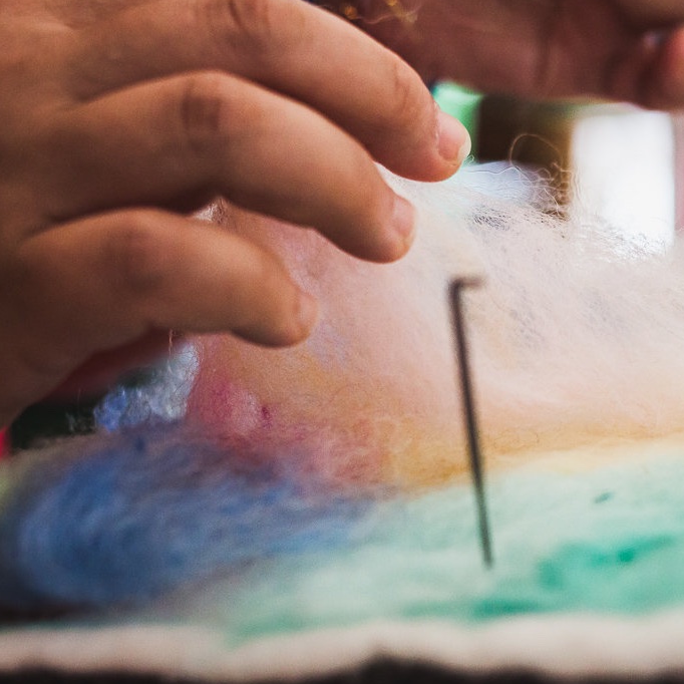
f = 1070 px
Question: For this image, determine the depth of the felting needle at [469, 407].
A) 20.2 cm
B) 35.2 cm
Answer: A)

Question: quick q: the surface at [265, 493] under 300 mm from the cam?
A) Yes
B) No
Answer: A)

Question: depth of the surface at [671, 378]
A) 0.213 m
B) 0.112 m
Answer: A)

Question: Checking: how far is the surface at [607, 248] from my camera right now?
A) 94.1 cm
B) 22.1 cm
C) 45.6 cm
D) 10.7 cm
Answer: B)

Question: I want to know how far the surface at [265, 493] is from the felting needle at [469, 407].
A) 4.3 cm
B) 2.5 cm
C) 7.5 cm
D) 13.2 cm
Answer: A)

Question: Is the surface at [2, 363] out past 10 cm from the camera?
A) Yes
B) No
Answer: A)

